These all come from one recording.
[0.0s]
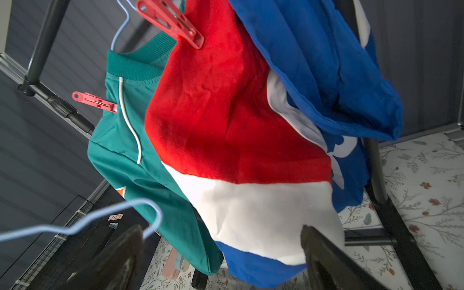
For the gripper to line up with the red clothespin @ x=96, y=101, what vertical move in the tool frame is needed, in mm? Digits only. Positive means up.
32
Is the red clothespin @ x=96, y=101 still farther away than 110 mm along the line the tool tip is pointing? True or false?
True.
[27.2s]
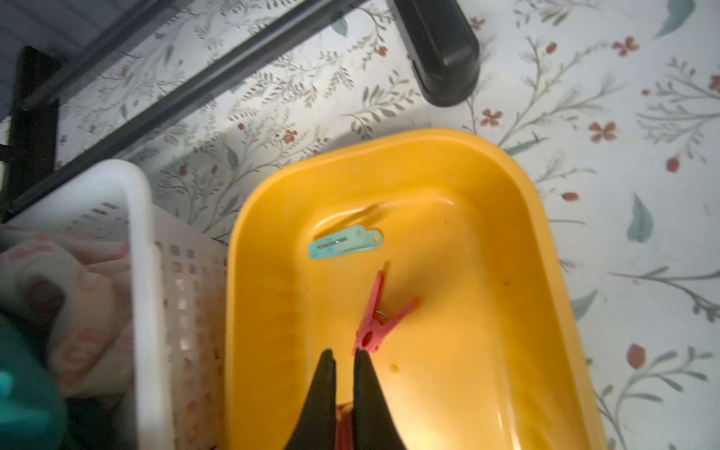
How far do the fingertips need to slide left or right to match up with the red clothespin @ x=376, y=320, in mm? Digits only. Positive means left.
-18
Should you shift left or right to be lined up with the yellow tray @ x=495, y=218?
right
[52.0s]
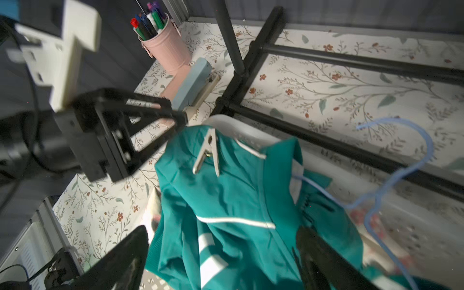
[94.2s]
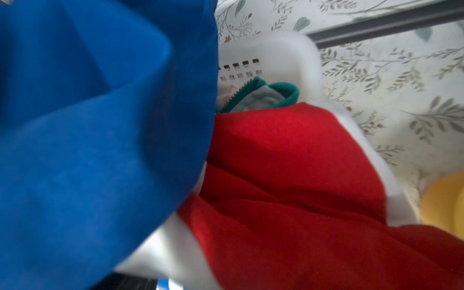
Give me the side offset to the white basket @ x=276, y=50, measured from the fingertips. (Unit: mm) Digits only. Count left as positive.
-43
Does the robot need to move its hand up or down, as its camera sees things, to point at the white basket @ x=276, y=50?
up
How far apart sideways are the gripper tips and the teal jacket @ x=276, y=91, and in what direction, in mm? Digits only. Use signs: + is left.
-43
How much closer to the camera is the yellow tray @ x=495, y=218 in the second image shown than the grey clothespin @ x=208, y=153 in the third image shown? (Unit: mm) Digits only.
56
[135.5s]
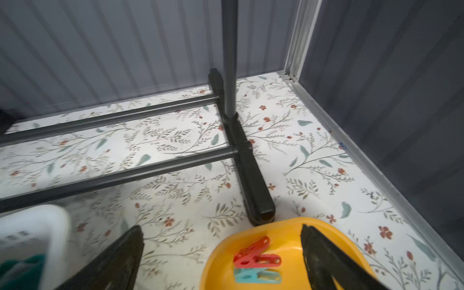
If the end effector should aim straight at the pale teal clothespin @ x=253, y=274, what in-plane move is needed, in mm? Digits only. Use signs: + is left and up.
(-35, -138)
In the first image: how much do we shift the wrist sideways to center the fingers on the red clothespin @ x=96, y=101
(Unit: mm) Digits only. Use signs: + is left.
187
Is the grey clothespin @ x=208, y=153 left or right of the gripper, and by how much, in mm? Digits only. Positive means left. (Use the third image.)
22
